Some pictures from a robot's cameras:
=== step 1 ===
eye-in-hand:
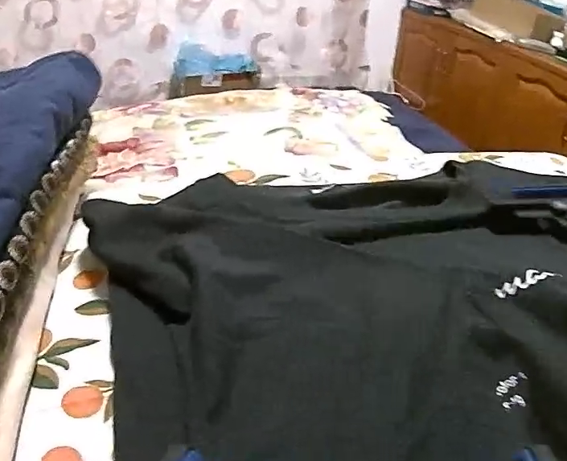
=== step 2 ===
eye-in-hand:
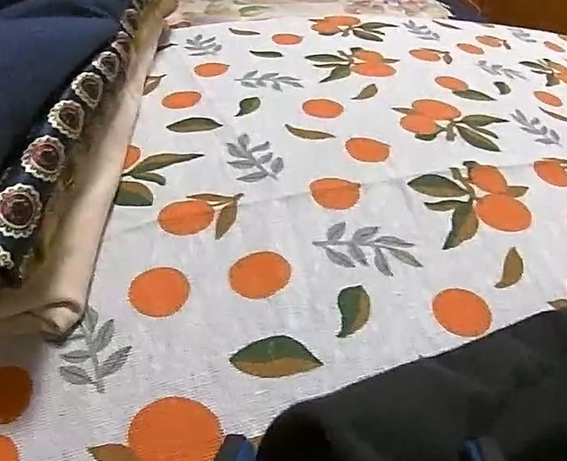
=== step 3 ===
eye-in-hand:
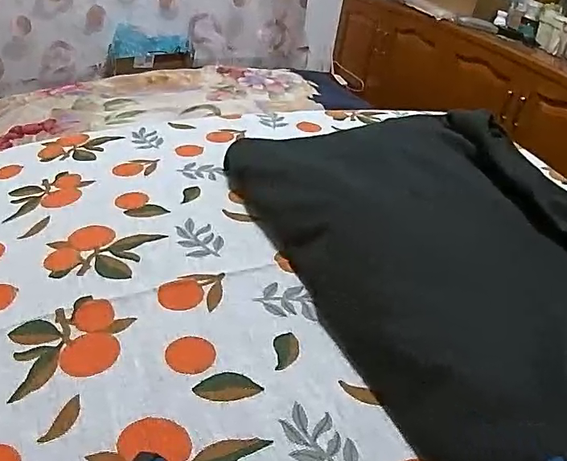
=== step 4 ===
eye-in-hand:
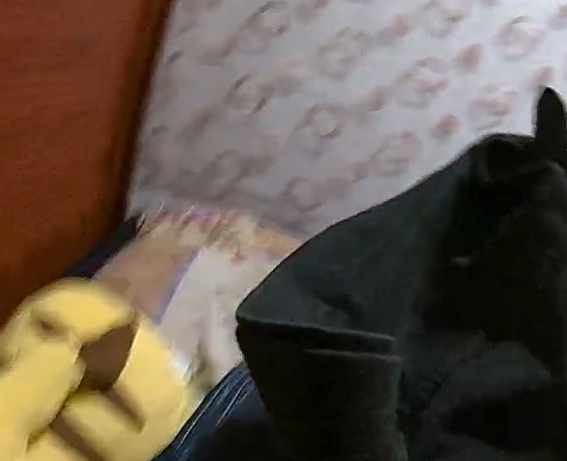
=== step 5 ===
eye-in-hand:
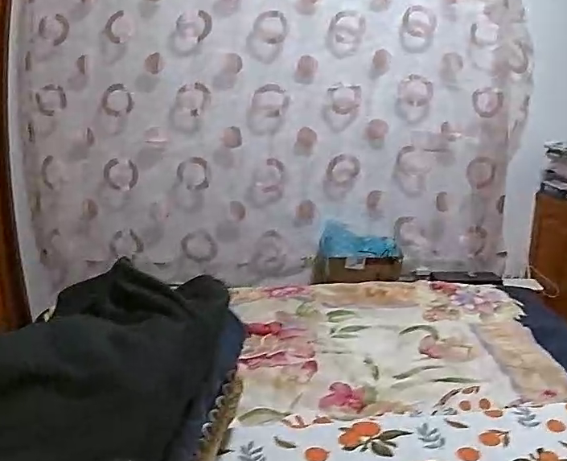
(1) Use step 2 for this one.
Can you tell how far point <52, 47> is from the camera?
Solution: It's 0.137 metres away.
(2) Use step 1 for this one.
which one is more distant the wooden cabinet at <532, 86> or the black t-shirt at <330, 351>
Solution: The wooden cabinet is the more distant one.
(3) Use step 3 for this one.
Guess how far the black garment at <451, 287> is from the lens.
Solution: I'd estimate 0.202 metres.
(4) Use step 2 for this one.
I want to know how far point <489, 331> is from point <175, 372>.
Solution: Close to 0.096 metres.
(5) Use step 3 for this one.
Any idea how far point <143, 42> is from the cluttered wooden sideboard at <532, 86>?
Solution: It comes to 1.380 metres.
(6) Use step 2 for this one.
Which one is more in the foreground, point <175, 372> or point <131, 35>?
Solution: Looks like point <175, 372>.
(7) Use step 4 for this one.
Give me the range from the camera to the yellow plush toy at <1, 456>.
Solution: About 0.276 metres from the camera.
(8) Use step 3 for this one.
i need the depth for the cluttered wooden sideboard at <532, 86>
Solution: The cluttered wooden sideboard at <532, 86> sits about 1.290 metres away.
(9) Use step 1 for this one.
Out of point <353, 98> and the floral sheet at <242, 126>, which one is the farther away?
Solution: Point <353, 98> is the more distant one.
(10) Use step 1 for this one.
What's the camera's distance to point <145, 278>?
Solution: Approximately 0.254 metres.
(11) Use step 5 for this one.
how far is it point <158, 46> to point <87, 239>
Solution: Straight line: 0.855 metres.
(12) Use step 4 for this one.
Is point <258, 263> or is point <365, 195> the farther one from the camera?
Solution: Point <365, 195> is further away.
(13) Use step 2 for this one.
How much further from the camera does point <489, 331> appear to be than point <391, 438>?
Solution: Depth difference is 0.037 metres.
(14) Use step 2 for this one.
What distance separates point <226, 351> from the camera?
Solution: 0.138 metres from the camera.
